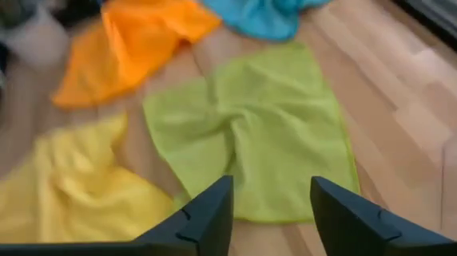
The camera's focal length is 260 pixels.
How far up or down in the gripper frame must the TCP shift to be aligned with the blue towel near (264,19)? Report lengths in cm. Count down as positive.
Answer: -10.0
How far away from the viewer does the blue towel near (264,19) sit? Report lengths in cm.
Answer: 46.4
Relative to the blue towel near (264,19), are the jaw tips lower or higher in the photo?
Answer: lower
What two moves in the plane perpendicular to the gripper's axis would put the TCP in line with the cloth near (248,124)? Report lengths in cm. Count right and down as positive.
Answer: [-2.0, 5.0]
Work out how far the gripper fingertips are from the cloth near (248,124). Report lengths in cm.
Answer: 26.7
